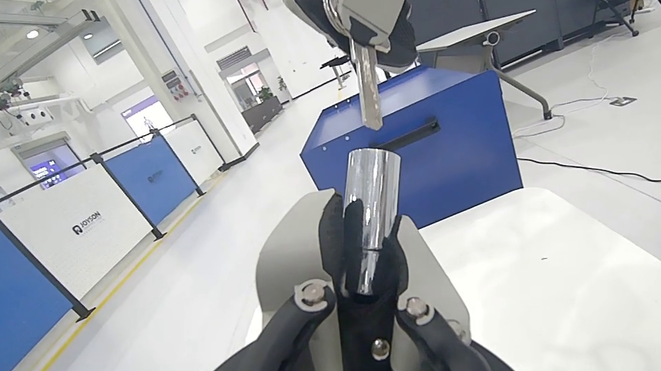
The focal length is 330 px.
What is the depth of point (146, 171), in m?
4.218
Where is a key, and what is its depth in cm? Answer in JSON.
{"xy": [366, 92], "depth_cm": 12.5}
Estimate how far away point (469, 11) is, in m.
3.409
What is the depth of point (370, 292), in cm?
10.8
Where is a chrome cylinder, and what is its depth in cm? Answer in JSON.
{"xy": [370, 213], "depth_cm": 11.4}
